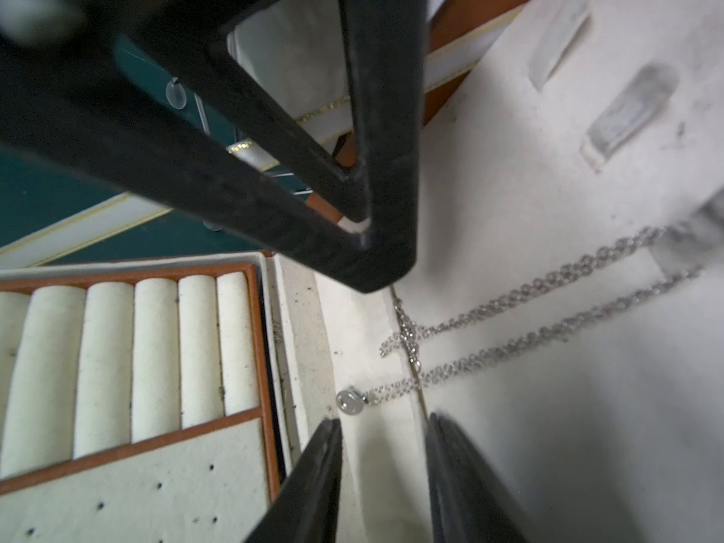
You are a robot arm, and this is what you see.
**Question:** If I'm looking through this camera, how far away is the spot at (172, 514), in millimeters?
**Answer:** 115 millimeters

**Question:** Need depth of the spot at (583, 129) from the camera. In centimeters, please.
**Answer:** 6.7 centimeters

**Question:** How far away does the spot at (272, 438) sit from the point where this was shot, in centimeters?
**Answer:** 13.6 centimeters

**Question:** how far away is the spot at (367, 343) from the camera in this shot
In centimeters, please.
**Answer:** 12.9 centimeters

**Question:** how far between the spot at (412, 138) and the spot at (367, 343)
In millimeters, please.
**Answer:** 90 millimeters

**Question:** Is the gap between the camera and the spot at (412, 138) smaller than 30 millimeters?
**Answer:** No

